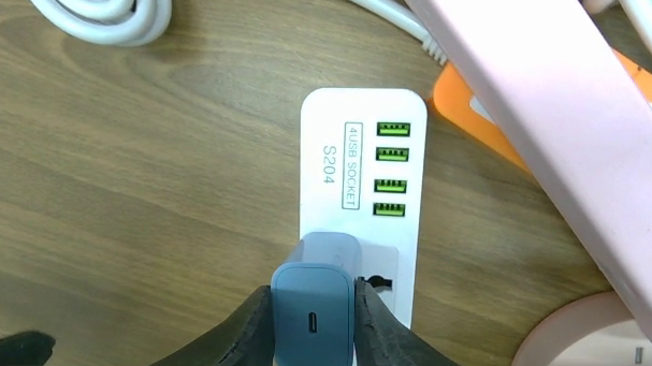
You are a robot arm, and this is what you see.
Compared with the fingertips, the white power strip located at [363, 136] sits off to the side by 1.8 cm right.
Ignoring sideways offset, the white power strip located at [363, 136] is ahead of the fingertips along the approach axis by 5.1 cm.
